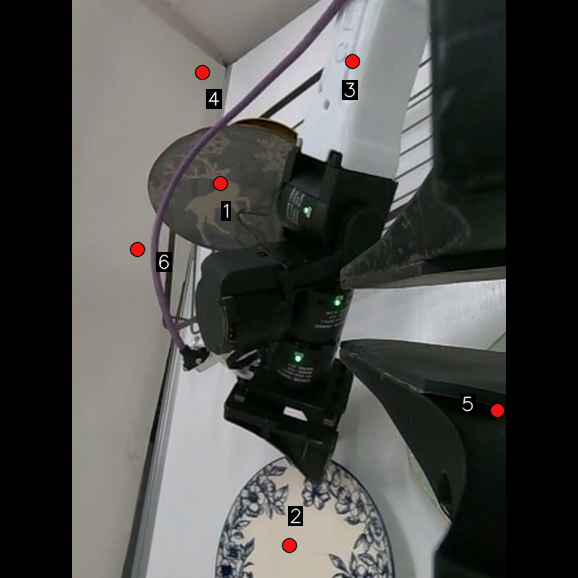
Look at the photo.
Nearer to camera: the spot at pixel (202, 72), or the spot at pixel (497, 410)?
the spot at pixel (497, 410)
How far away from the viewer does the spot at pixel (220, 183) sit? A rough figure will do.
572 mm
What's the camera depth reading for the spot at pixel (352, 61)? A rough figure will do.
332 mm
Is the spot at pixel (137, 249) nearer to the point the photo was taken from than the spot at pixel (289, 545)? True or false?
false
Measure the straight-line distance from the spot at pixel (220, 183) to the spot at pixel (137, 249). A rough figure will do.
296 mm
